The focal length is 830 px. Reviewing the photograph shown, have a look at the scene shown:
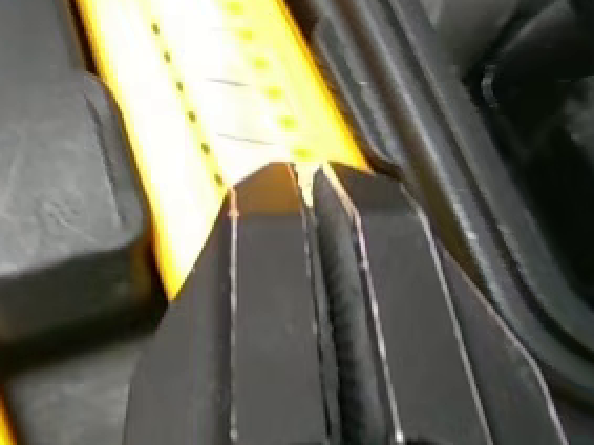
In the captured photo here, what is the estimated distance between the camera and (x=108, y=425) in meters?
0.095

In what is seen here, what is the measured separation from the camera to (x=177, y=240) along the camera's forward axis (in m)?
0.100

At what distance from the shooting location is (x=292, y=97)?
4.34 inches

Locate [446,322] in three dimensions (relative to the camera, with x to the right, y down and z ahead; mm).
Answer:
(12, 8, 67)

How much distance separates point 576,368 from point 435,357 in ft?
0.116

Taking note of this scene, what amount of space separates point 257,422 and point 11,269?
48 mm

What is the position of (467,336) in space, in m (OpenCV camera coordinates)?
(0.014, 0.009, 0.067)

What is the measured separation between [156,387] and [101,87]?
55 millimetres

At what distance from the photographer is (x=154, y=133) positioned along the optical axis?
0.106 m

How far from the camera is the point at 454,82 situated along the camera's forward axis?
0.352 feet

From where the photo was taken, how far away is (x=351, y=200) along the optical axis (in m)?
0.084

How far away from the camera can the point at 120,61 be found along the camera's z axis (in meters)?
0.111

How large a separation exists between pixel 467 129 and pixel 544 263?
2.0 centimetres

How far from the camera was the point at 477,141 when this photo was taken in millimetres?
103

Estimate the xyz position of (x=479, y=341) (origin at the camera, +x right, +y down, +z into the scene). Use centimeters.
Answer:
(1.5, 1.0, 6.7)

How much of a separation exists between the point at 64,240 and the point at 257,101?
3.1 centimetres

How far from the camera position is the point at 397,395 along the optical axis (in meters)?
0.061

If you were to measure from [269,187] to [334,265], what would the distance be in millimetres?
17
